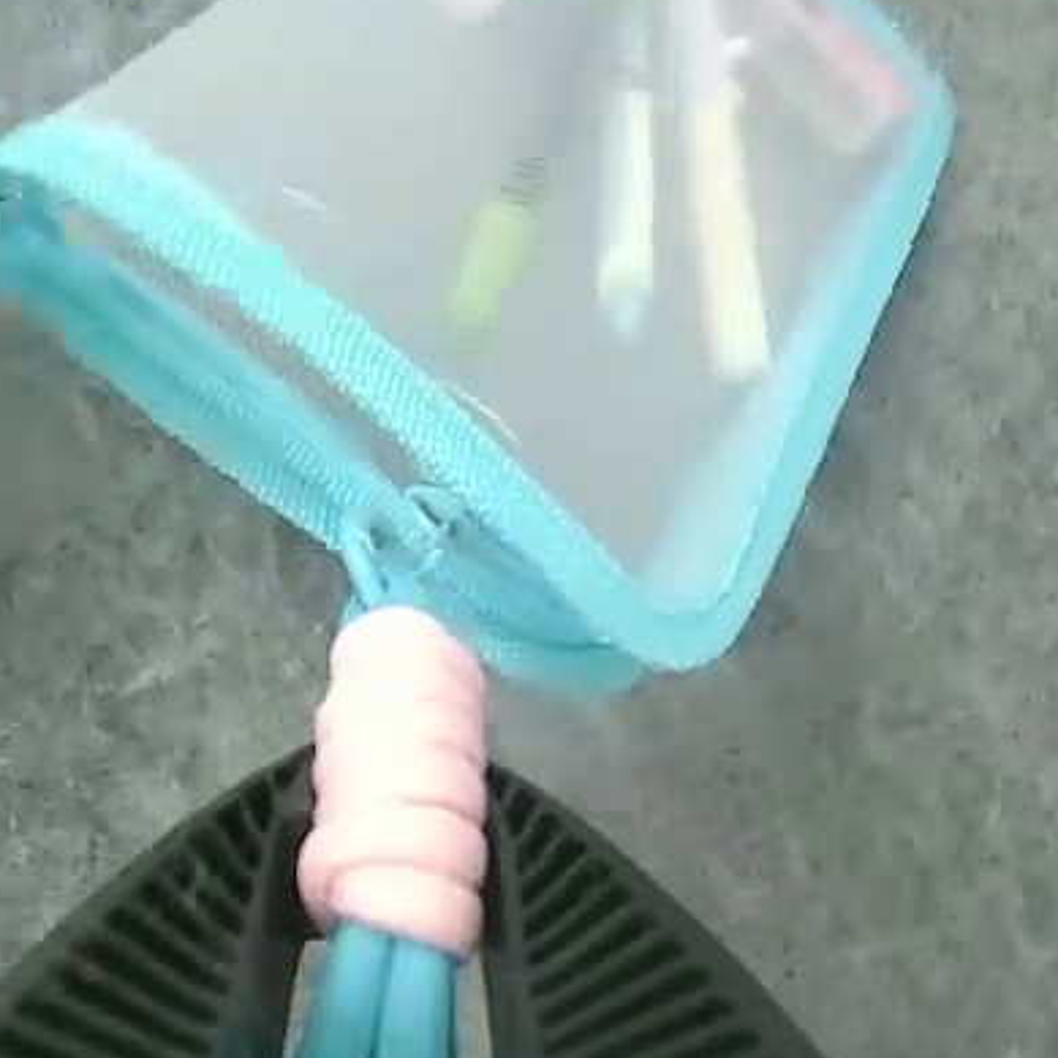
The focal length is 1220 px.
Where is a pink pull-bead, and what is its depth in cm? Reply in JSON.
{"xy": [393, 858], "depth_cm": 11.5}
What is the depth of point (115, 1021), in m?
0.093
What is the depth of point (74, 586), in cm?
27.1
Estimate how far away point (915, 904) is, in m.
0.289
